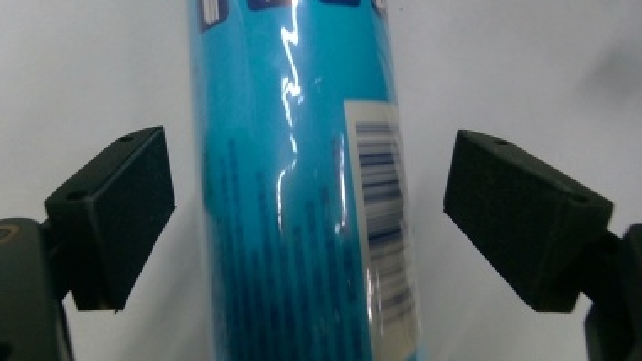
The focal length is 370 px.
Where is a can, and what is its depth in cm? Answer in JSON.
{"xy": [290, 123], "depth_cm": 8.1}
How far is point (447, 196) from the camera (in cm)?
10.0
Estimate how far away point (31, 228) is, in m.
0.067
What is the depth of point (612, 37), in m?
0.149
